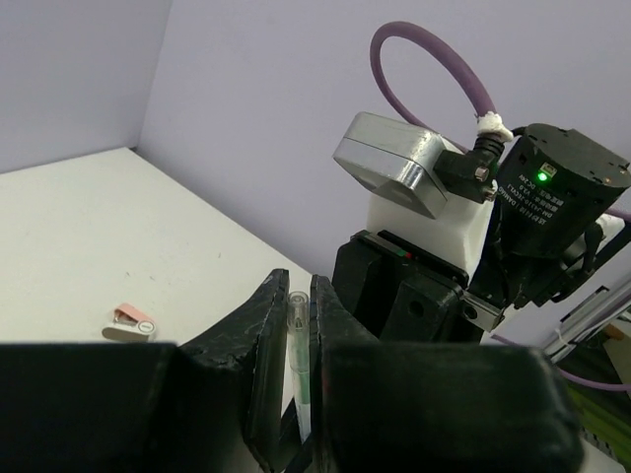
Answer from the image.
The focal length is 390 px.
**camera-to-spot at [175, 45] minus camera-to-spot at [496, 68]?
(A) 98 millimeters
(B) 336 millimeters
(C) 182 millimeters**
(C) 182 millimeters

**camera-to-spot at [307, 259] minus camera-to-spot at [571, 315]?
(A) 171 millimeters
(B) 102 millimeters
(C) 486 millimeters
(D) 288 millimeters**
(A) 171 millimeters

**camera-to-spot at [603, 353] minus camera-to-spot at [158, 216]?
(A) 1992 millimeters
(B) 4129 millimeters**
(A) 1992 millimeters

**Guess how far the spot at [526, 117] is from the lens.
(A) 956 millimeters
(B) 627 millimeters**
(B) 627 millimeters

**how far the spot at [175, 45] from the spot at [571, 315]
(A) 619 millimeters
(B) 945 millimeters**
(B) 945 millimeters

